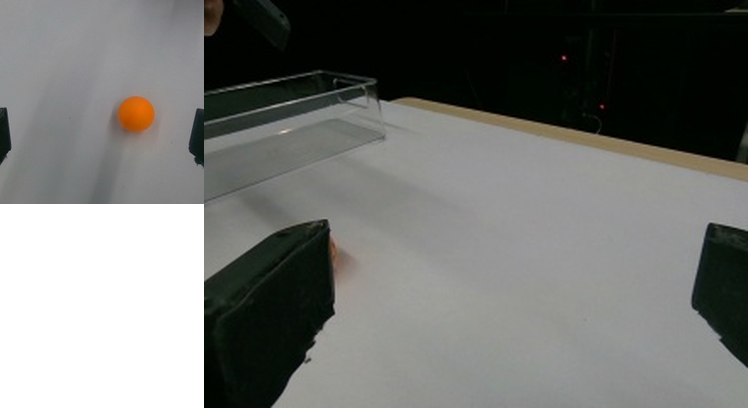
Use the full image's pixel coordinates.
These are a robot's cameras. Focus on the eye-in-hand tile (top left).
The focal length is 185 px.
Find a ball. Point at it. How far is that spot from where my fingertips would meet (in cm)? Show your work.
Where the fingertips would meet: pixel (99, 114), depth ≈ 11.4 cm
Ball: pixel (136, 113), depth ≈ 19.3 cm
Forward = object depth - fingertip depth = 19.3 - 11.4 = 7.9 cm
Right of the fingertips ≈ 4.6 cm
Down from the fingertips ≈ 0.4 cm
Total distance = sqrt(forward^2 + right^2 + down^2) = sqrt(7.9^2 + 4.6^2 + 0.4^2) = 9.2 cm
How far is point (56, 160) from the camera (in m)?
0.231
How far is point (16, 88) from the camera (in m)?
0.285
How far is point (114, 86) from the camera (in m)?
0.250
